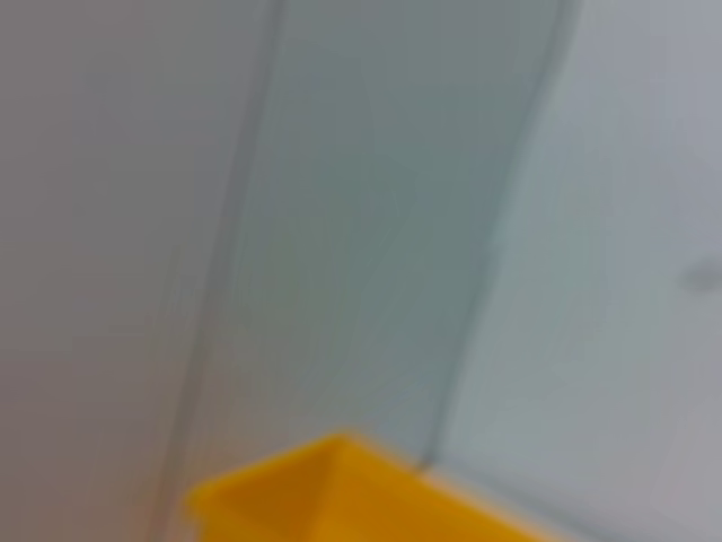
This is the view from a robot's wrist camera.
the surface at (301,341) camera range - 47.7 cm
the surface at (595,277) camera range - 68.3 cm
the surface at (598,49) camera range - 66.8 cm
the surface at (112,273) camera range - 33.0 cm
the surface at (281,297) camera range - 44.1 cm
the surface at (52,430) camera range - 33.2 cm
